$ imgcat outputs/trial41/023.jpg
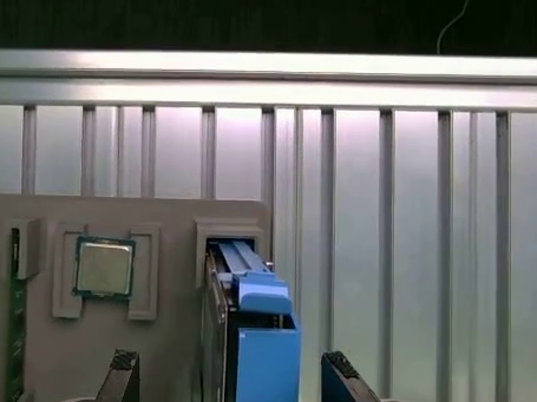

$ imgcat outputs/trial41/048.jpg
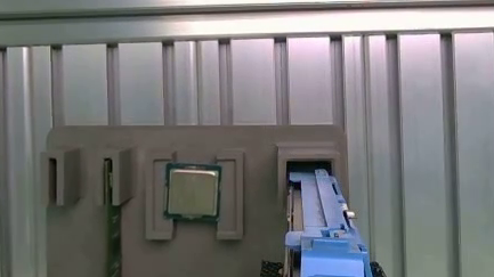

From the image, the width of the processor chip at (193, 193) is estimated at 3.7 centimeters.
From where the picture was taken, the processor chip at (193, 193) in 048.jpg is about 29.7 centimeters away.
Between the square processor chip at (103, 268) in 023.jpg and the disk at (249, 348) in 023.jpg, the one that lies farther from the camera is the square processor chip.
